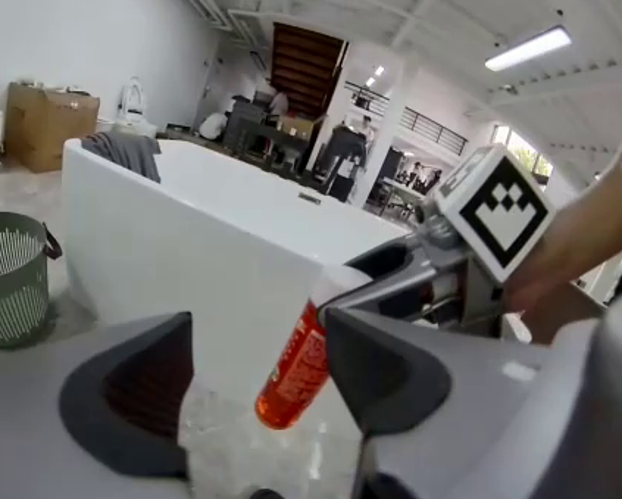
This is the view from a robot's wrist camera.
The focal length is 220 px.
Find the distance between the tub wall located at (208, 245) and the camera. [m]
0.390
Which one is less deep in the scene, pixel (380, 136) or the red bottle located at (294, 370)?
red bottle located at (294, 370)
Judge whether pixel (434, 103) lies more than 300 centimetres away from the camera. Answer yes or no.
Yes.
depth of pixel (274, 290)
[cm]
42.3
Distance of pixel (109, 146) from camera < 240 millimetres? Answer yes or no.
No.
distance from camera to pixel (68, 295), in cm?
50.9
